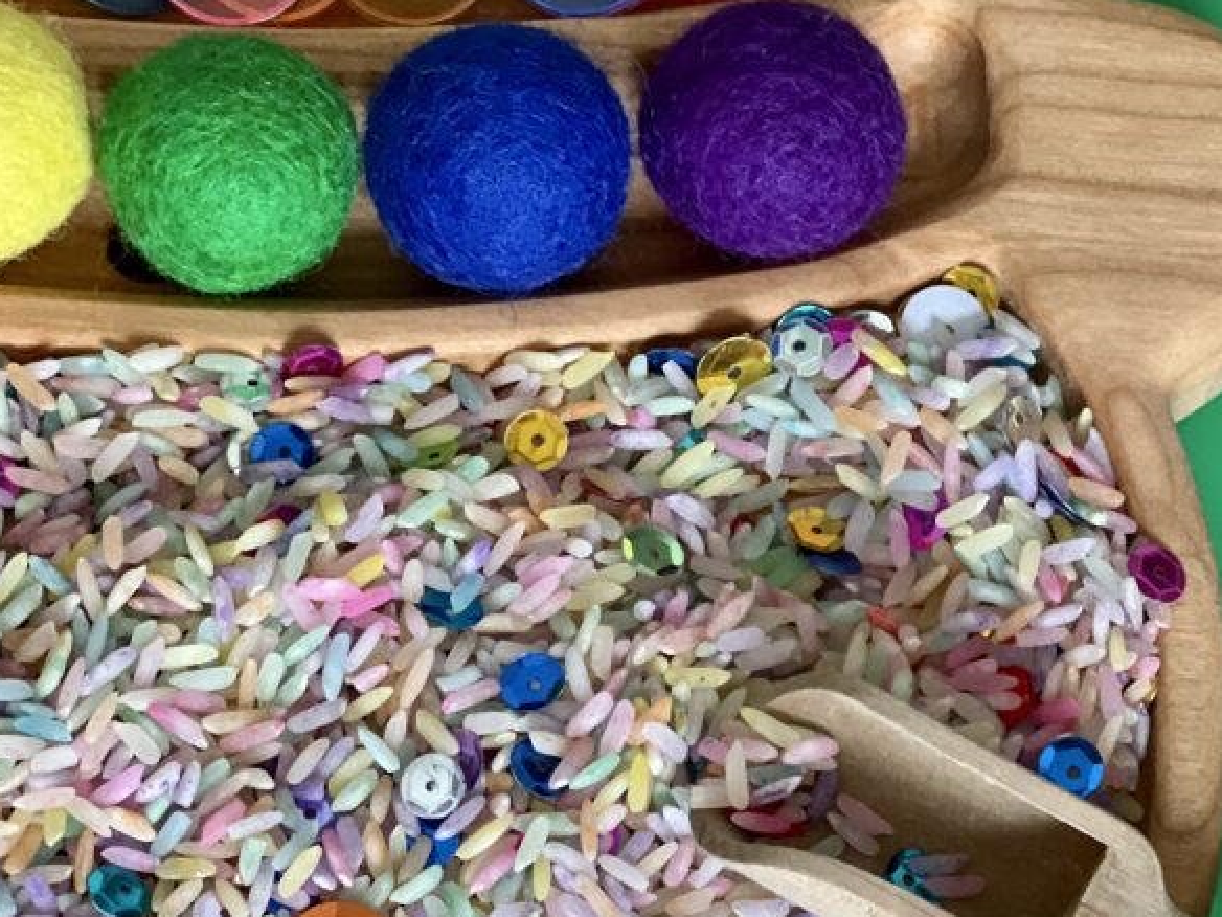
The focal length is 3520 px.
<question>What is the Euclidean distance between the felt ball near (x=496, y=158) and the green felt ball near (x=229, y=162)? Measure in millimetres. Roughly is fine. Just the number.</question>
<answer>28</answer>
<question>Can you tell how far the purple felt ball near (x=775, y=130) is from the camera? Measure in millimetres. Roughly is fine. Just the number.</question>
<answer>377</answer>
<question>Can you estimate how far the purple felt ball near (x=775, y=130) is from the point at (x=277, y=97)? Measure in millimetres. Roughly is fine. Just the number.</question>
<answer>53</answer>
<question>What's the camera's distance to the point at (x=1068, y=532)? Measure in millimetres. Roughly is fine. Just the number.</question>
<answer>387</answer>
<question>What's the straight distance from the point at (x=607, y=453) over to the point at (x=432, y=467)? Measure in millimetres. Roughly is fine. Just the number.</question>
<answer>20</answer>
